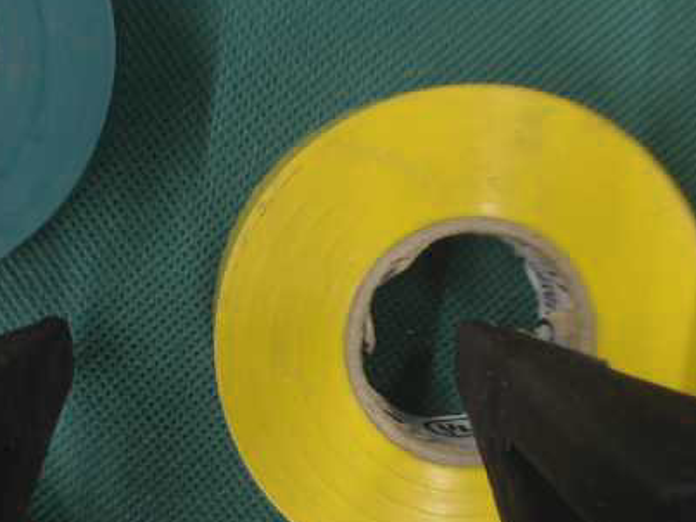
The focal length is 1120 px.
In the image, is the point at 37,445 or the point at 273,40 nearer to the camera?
the point at 37,445

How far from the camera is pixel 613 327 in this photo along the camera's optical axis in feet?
0.52

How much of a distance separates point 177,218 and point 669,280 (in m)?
0.07

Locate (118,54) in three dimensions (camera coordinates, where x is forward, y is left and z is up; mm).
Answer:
(164, 34, 30)

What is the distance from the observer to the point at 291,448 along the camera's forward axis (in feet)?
0.51

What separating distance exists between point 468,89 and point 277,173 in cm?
2.8

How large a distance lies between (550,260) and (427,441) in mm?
31

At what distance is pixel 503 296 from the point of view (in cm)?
17.5

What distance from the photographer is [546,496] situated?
129mm

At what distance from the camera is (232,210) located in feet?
0.55

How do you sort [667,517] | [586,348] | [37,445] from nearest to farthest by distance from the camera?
[667,517] → [37,445] → [586,348]

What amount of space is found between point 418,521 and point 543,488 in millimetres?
33

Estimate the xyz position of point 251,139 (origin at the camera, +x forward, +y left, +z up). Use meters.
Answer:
(0.168, 0.014, 0.018)

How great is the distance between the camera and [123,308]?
0.549ft

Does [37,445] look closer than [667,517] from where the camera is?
No

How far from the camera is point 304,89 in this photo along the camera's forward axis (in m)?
0.17

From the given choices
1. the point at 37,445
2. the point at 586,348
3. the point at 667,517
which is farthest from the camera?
the point at 586,348

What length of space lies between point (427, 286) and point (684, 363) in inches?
1.53

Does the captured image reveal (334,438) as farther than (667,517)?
Yes

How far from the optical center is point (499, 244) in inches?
6.87

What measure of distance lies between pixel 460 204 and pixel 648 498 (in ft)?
0.23

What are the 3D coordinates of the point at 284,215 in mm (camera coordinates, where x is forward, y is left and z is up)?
(151, 9, 6)

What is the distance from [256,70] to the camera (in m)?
0.17
